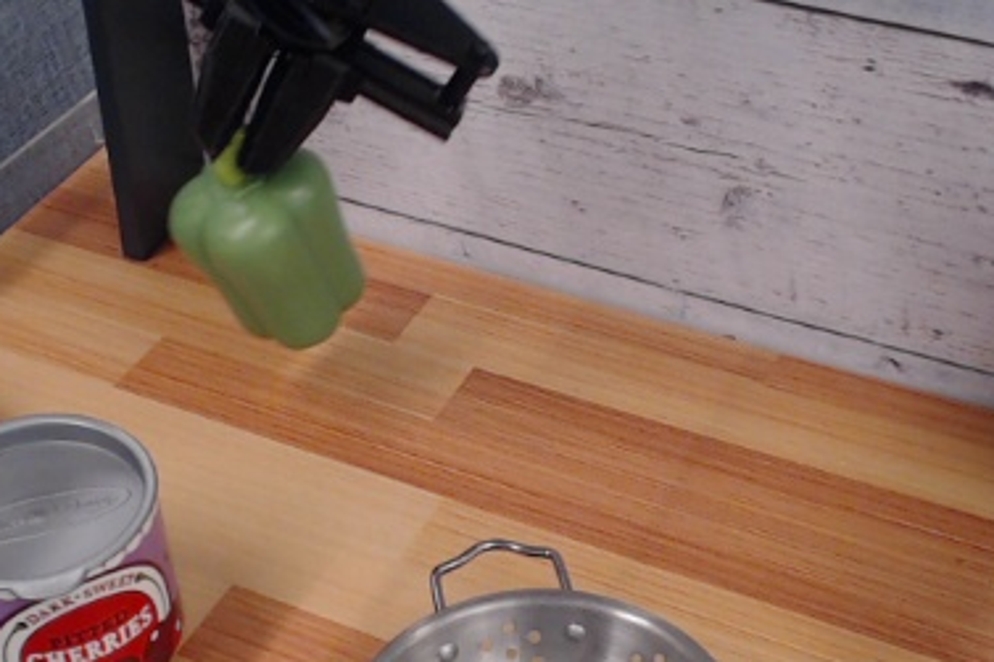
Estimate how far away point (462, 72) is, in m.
0.426
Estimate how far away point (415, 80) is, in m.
0.439
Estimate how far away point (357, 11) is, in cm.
41.1
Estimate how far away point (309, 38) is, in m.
0.428
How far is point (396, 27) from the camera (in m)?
0.417
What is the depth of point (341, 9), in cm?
41.1
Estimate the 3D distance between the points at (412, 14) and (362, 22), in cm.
1.6
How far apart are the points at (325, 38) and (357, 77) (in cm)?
1.3
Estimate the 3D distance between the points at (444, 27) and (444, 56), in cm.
1.0
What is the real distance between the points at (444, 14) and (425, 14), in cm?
0.6
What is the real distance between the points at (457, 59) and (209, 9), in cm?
6.8
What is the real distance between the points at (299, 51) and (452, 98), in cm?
4.3
